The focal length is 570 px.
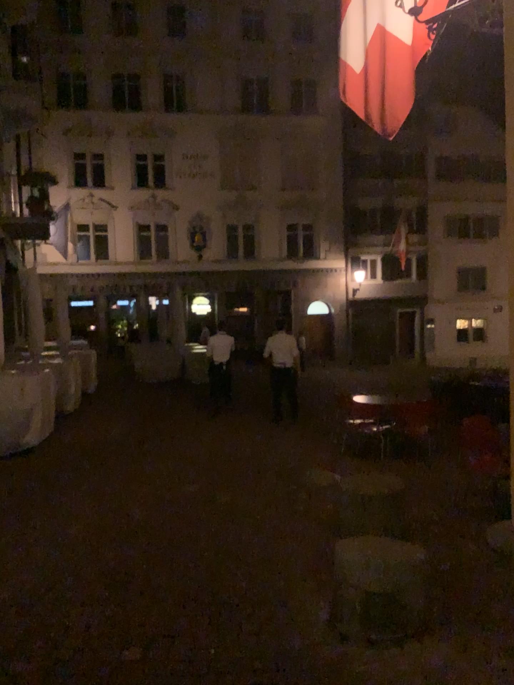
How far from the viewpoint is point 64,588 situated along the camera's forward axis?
3.40 m

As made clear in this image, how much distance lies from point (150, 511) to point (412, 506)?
2106mm

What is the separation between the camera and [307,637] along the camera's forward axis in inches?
116

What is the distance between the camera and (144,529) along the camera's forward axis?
169 inches

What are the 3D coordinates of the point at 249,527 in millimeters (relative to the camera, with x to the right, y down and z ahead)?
(-53, 1479, 4398)

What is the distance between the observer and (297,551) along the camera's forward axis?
4012mm

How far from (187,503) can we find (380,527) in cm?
165

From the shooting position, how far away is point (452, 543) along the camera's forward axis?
159 inches

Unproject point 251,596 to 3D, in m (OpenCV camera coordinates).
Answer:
(-0.03, 1.54, 3.37)

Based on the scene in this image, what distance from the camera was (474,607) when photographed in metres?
3.15

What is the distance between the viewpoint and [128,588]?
11.2 ft

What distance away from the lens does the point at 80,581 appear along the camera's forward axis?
3512mm

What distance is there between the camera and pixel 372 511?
420 cm

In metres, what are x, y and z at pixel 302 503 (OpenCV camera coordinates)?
(0.39, 1.42, 4.84)
